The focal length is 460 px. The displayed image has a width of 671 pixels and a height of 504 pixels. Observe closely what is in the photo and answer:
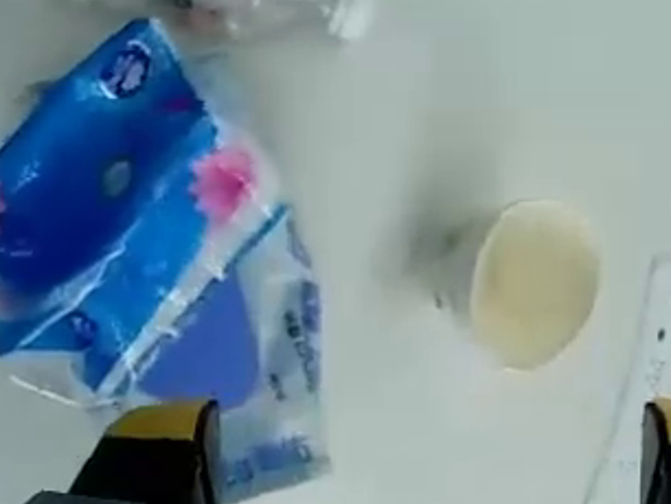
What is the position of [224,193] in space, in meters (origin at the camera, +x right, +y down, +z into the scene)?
(-0.047, -0.024, 0.192)

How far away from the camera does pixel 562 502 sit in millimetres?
282

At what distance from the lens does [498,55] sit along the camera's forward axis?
0.260 meters

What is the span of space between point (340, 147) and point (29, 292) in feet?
0.555

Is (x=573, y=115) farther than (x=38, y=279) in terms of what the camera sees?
Yes

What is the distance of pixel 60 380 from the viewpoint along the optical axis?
6.63 inches

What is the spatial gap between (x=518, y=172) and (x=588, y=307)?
11.1 centimetres

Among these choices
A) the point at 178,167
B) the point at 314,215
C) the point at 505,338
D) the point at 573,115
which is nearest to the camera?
the point at 178,167

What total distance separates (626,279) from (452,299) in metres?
0.180

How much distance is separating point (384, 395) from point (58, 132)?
0.208 meters

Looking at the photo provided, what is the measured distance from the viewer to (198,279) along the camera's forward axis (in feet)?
0.649

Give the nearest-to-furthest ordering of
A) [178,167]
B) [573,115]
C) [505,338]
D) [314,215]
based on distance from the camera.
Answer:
[178,167] → [505,338] → [314,215] → [573,115]

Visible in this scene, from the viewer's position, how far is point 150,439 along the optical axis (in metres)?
0.090

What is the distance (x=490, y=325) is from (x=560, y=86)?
190mm

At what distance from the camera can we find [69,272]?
15.8 cm

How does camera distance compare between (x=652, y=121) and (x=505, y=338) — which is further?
(x=652, y=121)

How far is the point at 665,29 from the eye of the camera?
295mm

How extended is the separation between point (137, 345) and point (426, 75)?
0.209 meters

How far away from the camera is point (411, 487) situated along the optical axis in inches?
10.04

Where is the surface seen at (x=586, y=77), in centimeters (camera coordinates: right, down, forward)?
(17.4, -12.2, 27.5)

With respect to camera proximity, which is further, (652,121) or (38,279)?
(652,121)

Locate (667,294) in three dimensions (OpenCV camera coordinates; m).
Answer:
(0.258, 0.041, 0.298)

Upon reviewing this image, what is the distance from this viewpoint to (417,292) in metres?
0.252
